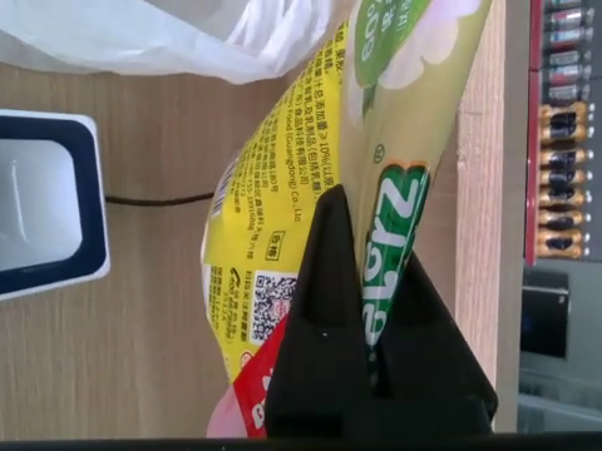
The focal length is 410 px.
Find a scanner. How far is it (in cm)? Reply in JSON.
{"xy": [0, 206], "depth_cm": 19.5}
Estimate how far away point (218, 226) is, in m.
0.13
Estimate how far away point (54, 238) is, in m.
0.21
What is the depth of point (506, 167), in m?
0.25
